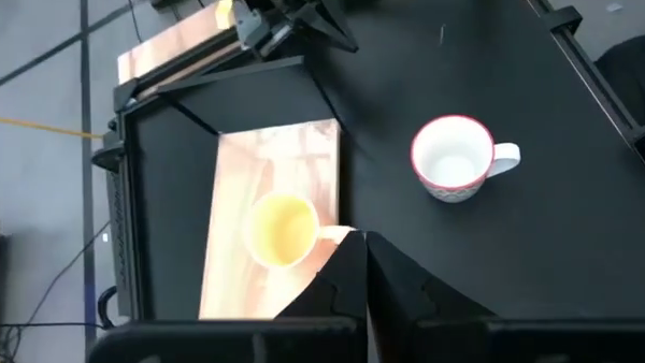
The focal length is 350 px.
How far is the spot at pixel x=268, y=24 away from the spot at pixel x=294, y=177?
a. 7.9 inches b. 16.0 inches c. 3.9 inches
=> a
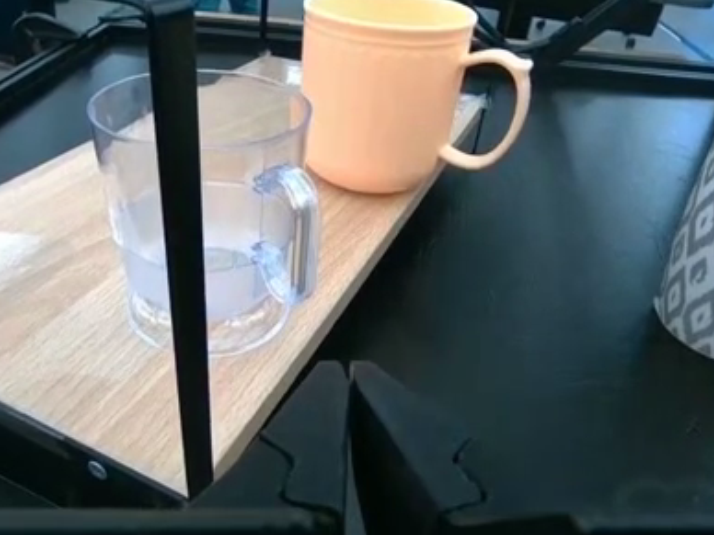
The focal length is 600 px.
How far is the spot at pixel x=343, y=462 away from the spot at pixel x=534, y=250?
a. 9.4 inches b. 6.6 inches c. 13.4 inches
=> c
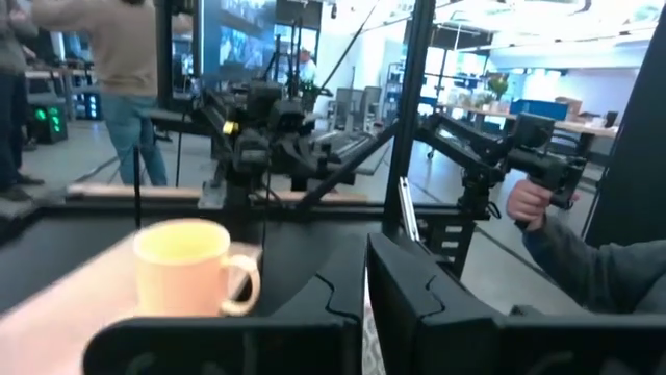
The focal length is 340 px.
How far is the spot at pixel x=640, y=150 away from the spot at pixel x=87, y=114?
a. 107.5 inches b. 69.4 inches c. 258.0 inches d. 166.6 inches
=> c
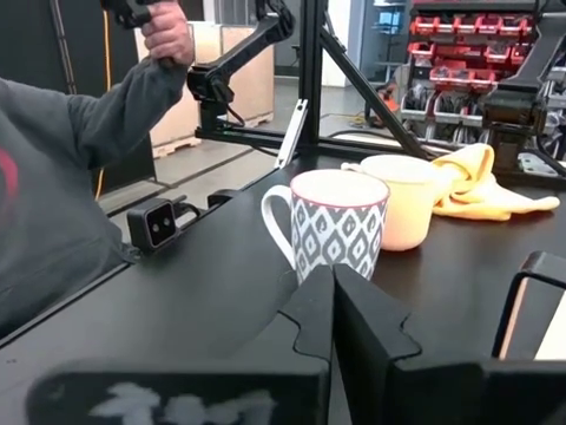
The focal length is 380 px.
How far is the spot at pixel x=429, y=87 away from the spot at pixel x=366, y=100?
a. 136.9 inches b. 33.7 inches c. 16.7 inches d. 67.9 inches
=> d
